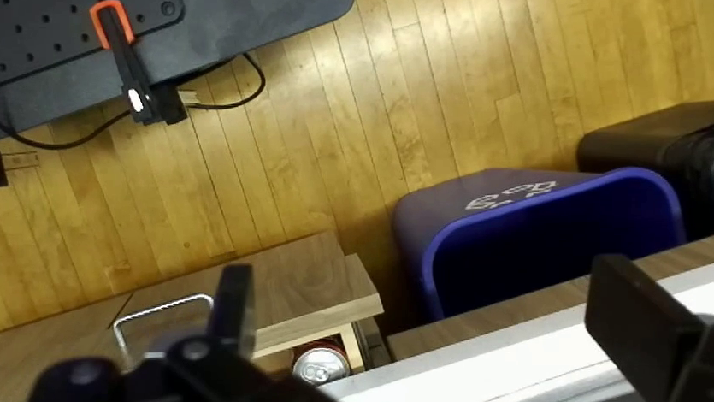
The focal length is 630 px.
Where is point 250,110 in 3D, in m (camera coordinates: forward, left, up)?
(1.325, 0.228, 0.192)

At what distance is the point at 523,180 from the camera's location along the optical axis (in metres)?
1.145

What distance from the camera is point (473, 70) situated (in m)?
1.385

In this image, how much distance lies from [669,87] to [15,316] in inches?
60.63

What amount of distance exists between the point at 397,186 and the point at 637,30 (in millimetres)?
618

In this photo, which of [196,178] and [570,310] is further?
[196,178]

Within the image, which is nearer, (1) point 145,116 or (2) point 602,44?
(1) point 145,116

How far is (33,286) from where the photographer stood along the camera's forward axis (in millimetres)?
1319

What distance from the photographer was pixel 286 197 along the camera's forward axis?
4.474 ft

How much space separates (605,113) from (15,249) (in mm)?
1333

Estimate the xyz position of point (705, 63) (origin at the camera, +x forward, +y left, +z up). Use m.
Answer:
(1.476, -0.766, 0.303)

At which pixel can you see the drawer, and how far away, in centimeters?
(299, 323), 60.8 centimeters

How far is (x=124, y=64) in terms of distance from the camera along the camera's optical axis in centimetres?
51.4

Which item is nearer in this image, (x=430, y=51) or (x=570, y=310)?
(x=570, y=310)

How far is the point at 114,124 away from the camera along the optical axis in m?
1.291

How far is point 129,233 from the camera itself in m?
1.329

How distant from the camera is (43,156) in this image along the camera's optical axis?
1.285 m

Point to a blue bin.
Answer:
(427, 257)

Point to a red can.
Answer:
[320, 362]

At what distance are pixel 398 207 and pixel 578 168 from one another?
17.21 inches
